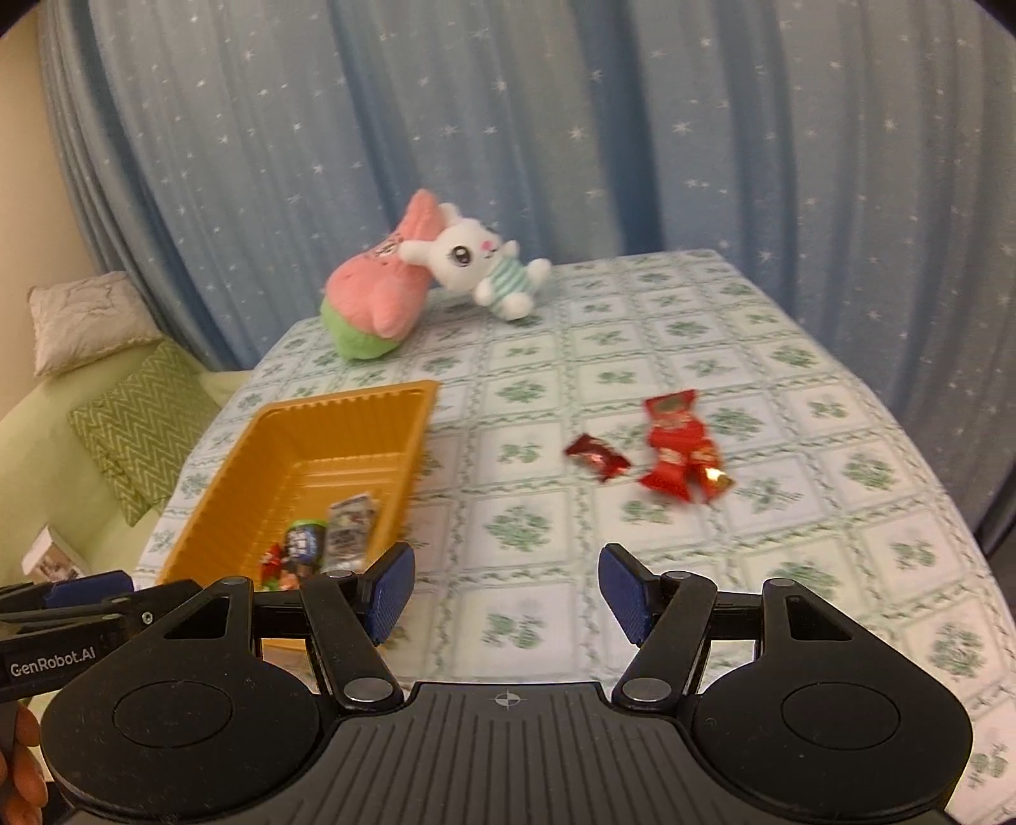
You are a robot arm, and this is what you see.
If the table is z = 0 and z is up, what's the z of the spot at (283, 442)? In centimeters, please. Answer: 3 centimeters
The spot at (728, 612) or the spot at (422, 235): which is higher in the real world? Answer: the spot at (728, 612)
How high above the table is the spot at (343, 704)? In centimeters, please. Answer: 22 centimeters
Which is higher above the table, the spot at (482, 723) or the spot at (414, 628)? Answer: the spot at (482, 723)
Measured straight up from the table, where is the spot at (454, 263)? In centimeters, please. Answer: 10 centimeters
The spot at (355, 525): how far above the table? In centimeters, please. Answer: 2 centimeters
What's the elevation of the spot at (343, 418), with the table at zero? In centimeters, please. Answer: 4 centimeters
